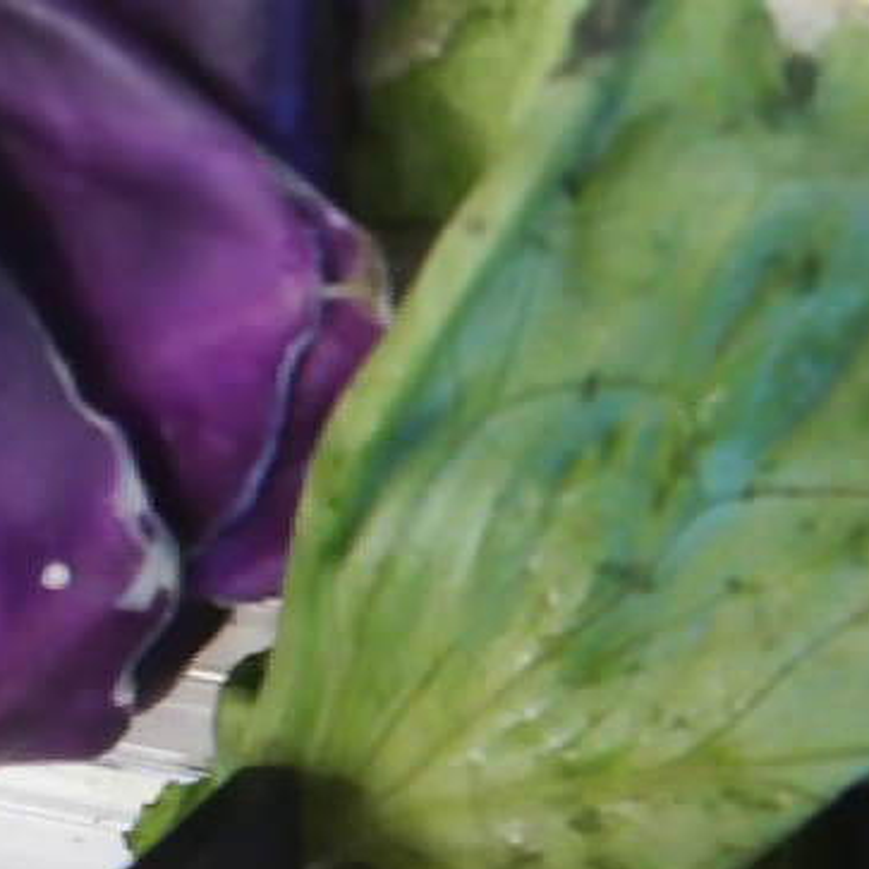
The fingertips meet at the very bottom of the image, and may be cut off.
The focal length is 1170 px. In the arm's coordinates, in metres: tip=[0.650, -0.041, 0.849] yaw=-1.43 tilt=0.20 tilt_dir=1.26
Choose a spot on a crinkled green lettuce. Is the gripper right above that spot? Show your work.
Crinkled green lettuce: at (755, 477)
Where the gripper would land: (567, 862)
Gap right in the picture ≈ 0.016 m
Gap up in the picture ≈ 0.044 m
Picture right, in the arm's axes = (cos(yaw), sin(yaw)) = (cos(-1.43), sin(-1.43)) = (0.140, -0.990)
Picture up, in the arm's axes = (-sin(yaw), cos(yaw)) = (0.990, 0.140)
Move = gap right * picture right + gap up * picture up = 0.016 * (0.140, -0.990) + 0.044 * (0.990, 0.140) = (0.046, -0.010) m
New position = tip + move = (0.650, -0.041) + (0.046, -0.010) = (0.696, -0.051) m
Distance to move = sqrt(0.046^2 + (-0.010)^2) = 0.047 m
Lined up (within 0.02 m)? 0.047 >= 0.02, so no
